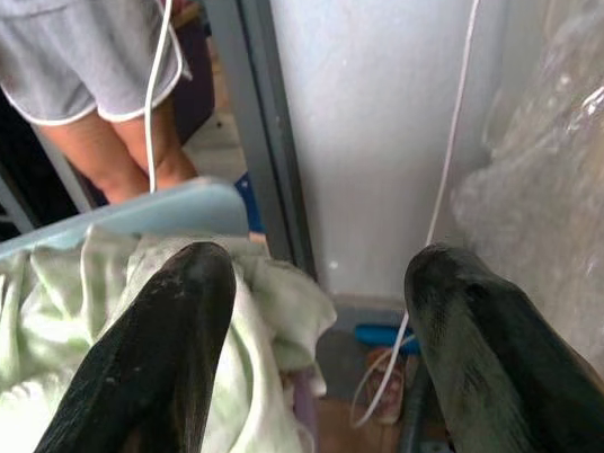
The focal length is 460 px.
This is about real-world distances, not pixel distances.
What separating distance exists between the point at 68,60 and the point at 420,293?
875mm

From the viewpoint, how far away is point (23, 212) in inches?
43.96

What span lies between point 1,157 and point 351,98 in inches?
33.28

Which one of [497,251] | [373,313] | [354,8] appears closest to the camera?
[497,251]

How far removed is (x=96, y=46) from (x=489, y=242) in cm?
78.3

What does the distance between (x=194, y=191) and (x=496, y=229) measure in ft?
1.055

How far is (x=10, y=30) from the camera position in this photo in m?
0.753

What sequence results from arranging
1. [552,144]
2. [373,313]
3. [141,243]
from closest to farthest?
[552,144] < [141,243] < [373,313]

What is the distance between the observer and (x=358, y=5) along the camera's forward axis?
2.232ft

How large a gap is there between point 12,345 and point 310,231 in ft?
2.417

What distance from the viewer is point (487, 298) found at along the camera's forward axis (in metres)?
0.074

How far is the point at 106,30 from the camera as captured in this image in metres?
0.773

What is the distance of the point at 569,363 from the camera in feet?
0.206

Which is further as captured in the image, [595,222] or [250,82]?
[250,82]

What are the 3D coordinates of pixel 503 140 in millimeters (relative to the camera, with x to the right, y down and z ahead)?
(85, -37, 197)

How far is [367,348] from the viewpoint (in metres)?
1.043

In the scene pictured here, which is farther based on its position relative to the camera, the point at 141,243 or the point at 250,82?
the point at 250,82

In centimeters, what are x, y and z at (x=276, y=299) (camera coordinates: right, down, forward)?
(-1.7, 4.8, 30.4)

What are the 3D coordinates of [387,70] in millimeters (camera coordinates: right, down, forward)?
(134, -247, 729)

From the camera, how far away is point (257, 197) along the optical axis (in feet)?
2.855

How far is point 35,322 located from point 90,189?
105.3cm

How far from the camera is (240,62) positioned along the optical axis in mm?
716

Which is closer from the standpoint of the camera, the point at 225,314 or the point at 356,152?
the point at 225,314
